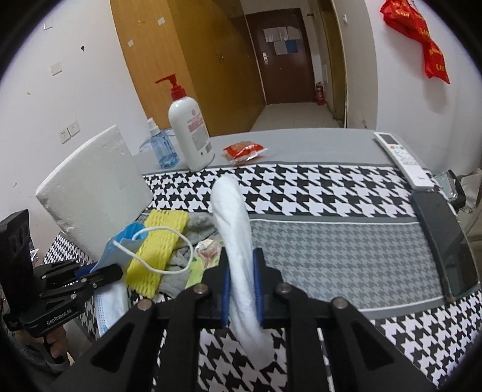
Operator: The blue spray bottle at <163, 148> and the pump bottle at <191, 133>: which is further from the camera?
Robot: The blue spray bottle lies farther out.
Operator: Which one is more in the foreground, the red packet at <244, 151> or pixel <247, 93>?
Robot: The red packet at <244, 151>, by the look of it.
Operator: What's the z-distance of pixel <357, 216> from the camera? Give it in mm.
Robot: Maybe 193 millimeters.
